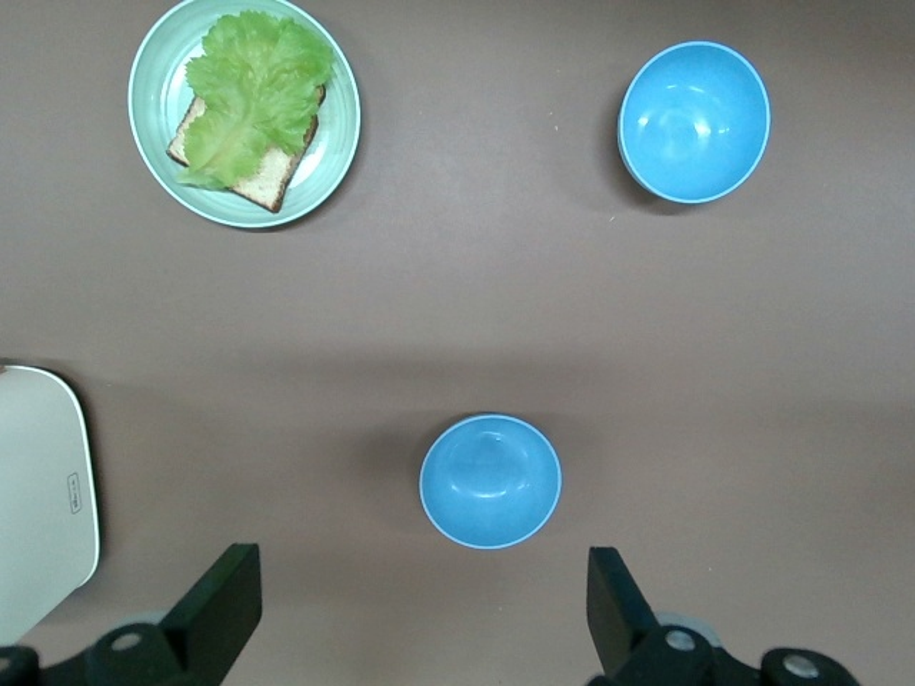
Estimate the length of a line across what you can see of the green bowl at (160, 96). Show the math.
Actual size ≈ 19.9 cm
Edges: (129, 115), (359, 115)
Apparent size = 359 - 129 = 230 px
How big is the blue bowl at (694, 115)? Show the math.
Actual size ≈ 13.6 cm
Edges: (694, 42), (694, 202)
Apparent size = 202 - 42 = 160 px
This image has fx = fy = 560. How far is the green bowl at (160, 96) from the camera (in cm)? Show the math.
Distance = focal length × actual size / apparent size = 560 × 19.9 / 230 = 48.5 cm
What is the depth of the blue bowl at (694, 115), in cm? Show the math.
Distance = focal length × actual size / apparent size = 560 × 13.6 / 160 = 47.6 cm
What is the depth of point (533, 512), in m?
0.54
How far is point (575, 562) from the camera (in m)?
0.60
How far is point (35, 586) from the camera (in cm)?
45.7
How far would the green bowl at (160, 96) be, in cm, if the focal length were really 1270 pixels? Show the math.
Distance = focal length × actual size / apparent size = 1270 × 19.9 / 230 = 109.9 cm
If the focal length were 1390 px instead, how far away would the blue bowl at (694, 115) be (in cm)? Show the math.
Distance = focal length × actual size / apparent size = 1390 × 13.6 / 160 = 118.2 cm
